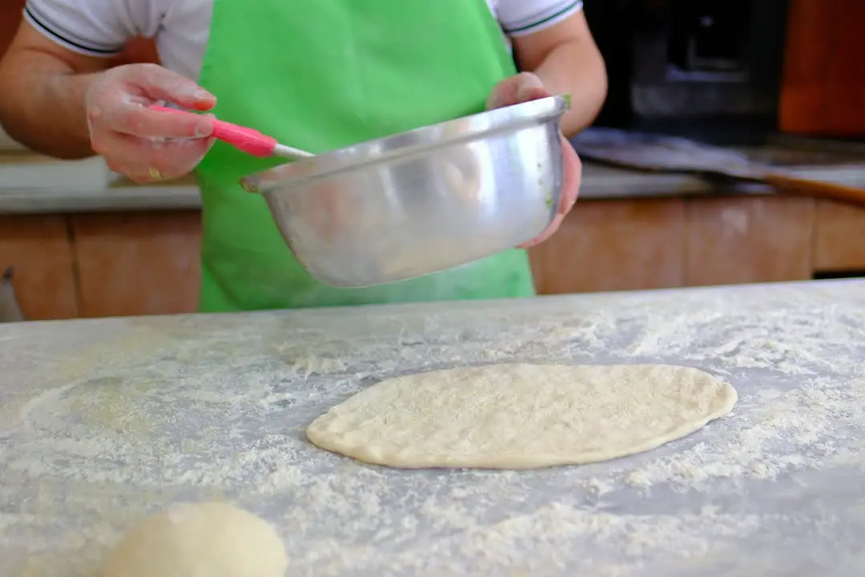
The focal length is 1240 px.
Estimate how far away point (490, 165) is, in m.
0.994
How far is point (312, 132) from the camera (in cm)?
130.4
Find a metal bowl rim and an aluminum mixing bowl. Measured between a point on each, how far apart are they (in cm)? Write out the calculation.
Metal bowl rim: pixel (424, 135), depth ≈ 95.2 cm
Aluminum mixing bowl: pixel (420, 195), depth ≈ 98.2 cm
Offset in the image plane ≈ 4.5 cm
Depth offset = 98.2 - 95.2 = 3.0 cm
Total distance = √(offset in the image plane² + depth offset²) = √(4.5² + 3.0²) = 5.4 cm
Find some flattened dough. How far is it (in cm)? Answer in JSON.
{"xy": [522, 413], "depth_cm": 105.5}
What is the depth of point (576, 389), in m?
1.100
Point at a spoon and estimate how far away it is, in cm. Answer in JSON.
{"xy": [248, 139], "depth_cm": 104.1}
